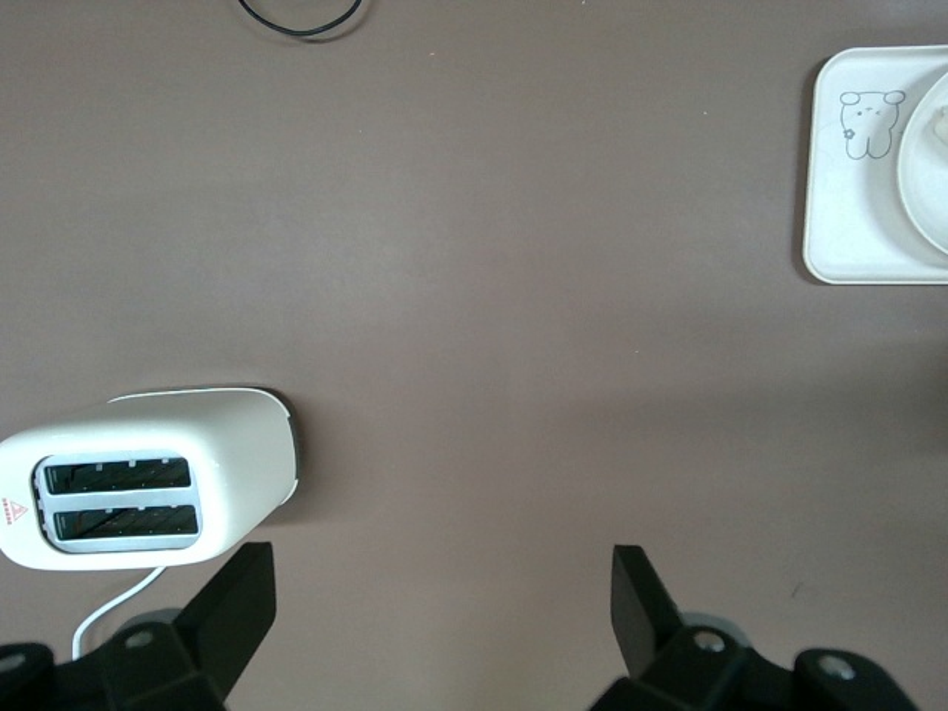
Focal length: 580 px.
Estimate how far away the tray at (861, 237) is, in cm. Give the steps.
Actual size ~ 22.3 cm
Edge pixels: (875, 48), (875, 283)
Size in the image = 283 - 48 = 235 px
Depth = focal length * actual size / size in the image = 580 * 22.3 / 235 = 55.0 cm
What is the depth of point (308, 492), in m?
0.640
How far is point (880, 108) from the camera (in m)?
0.548
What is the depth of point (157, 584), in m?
0.667
